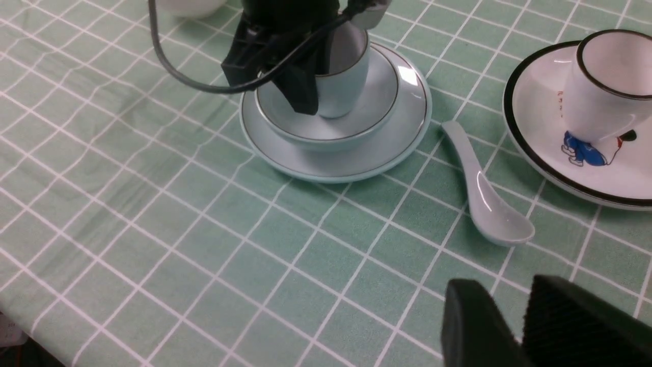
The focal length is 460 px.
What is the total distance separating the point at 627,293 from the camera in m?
0.350

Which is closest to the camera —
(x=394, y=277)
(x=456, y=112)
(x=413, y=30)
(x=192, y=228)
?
(x=394, y=277)

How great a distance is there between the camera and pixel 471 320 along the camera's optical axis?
9.2 centimetres

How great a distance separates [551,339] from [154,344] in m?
0.321

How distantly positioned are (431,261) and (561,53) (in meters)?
0.255

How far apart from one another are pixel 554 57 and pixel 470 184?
172 millimetres

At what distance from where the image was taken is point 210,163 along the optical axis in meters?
0.435

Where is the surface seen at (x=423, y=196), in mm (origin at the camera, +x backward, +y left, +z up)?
(-404, -77, -4)

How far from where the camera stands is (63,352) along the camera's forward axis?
1.147 ft

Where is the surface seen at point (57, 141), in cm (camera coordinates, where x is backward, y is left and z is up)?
(-46.0, 27.5, 4.9)

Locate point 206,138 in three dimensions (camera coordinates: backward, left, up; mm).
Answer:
(-451, 125, 52)

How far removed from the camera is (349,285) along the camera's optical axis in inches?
14.33

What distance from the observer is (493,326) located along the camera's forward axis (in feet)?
0.296

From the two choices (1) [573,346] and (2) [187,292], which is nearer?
(1) [573,346]

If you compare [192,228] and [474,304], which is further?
[192,228]

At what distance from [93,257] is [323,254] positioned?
19.4 cm

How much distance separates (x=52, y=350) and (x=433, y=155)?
350 millimetres

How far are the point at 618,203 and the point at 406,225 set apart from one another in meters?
0.165

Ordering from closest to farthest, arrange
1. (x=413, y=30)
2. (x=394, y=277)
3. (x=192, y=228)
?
1. (x=394, y=277)
2. (x=192, y=228)
3. (x=413, y=30)

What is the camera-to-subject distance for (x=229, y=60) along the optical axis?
0.312 meters

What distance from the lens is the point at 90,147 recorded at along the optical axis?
454 millimetres

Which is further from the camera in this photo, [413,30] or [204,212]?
[413,30]

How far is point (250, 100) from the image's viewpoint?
449 millimetres
